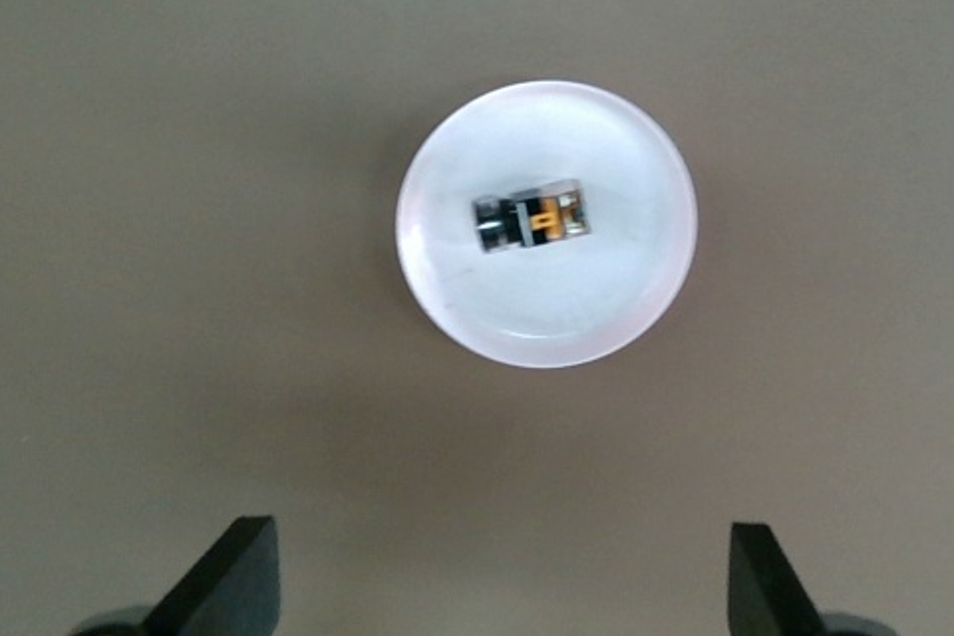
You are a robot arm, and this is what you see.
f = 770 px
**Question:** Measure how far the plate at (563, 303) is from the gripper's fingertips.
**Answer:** About 34.5 cm straight-line.

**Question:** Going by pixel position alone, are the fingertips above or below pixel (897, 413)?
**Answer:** In the shot, the fingertips are below pixel (897, 413).

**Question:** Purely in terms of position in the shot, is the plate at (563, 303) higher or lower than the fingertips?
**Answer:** In the shot, the plate at (563, 303) appears higher than the fingertips.

